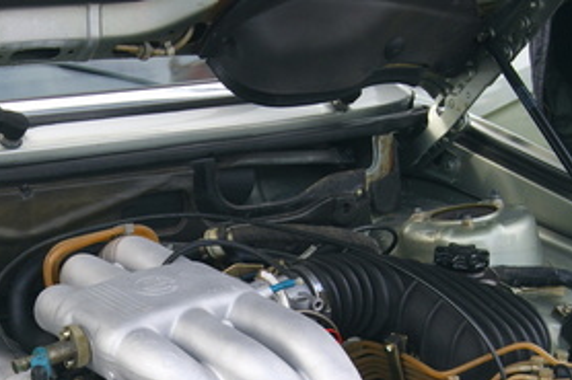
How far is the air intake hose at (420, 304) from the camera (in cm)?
200.1
